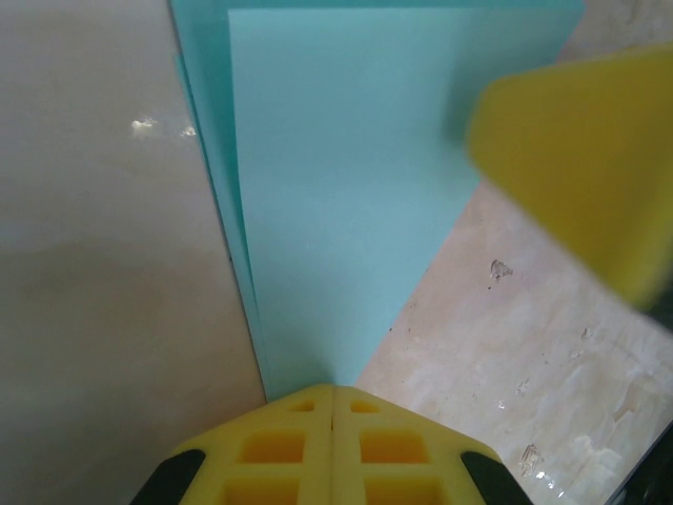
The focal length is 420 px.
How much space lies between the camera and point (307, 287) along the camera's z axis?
85 millimetres

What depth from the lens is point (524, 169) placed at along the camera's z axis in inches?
2.42

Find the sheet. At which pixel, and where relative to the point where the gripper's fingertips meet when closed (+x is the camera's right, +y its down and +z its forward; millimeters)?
[347,189], offset (3, -48, -9)

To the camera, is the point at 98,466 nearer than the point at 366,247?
Yes

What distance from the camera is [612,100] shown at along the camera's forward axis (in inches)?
1.94

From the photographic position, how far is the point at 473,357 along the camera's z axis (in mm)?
127

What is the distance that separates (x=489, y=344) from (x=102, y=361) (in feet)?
0.357

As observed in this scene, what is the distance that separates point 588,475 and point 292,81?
0.258m

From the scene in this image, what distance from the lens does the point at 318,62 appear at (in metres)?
0.074

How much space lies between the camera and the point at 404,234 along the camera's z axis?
97 millimetres

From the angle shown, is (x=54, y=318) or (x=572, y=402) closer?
(x=54, y=318)

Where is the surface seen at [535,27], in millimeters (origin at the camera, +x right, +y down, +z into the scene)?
(54, -60, 107)

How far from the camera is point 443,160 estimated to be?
99 millimetres

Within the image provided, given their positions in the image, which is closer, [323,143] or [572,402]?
[323,143]

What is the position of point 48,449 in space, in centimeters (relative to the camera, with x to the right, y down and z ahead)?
(-4.4, 3.0, 6.4)

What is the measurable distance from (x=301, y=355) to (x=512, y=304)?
79 mm

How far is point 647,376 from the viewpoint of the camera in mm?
241
